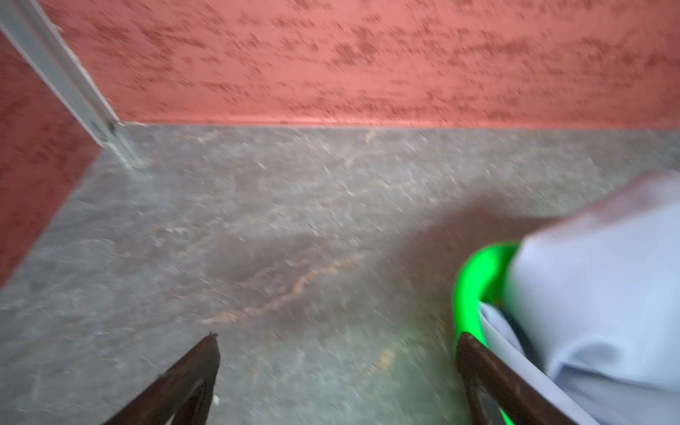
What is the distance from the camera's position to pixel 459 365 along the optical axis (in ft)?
0.310

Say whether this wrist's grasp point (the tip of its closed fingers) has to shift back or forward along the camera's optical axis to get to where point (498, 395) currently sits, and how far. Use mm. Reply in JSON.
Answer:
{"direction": "back", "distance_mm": 24}

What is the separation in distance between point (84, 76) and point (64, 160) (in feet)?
0.414

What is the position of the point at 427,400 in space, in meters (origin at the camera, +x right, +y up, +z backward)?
(0.082, -0.162, -0.217)

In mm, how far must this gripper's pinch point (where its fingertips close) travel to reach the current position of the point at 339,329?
163

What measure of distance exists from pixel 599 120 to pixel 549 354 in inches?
23.72

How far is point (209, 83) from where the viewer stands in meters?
0.391

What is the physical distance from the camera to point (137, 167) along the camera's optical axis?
35.2 centimetres

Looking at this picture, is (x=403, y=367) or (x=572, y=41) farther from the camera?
(x=572, y=41)

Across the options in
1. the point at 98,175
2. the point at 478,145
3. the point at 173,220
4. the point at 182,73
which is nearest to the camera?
the point at 173,220

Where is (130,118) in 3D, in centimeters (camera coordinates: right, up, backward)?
(-37.3, 15.6, -42.9)

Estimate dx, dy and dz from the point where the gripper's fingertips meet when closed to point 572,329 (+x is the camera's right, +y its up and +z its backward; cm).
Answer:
(14.8, -1.9, -5.5)

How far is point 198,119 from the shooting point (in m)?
0.438

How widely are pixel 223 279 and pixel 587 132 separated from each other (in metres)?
0.695

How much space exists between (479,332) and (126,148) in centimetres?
50.3

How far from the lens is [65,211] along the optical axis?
0.302m

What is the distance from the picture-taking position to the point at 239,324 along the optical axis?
0.242m

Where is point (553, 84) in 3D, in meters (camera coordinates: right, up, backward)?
(0.393, 0.215, -0.434)

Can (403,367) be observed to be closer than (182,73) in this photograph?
Yes

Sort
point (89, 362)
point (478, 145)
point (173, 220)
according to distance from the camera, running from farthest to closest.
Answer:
point (478, 145) → point (173, 220) → point (89, 362)

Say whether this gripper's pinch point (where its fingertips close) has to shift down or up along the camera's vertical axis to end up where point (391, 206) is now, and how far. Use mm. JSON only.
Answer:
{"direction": "up", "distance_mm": 56}

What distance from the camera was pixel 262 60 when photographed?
37.0 centimetres

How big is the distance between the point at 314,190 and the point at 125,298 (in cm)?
24.1

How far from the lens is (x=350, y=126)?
43.9cm

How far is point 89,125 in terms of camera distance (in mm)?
398

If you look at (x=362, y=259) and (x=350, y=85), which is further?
(x=350, y=85)

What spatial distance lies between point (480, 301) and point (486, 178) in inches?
10.34
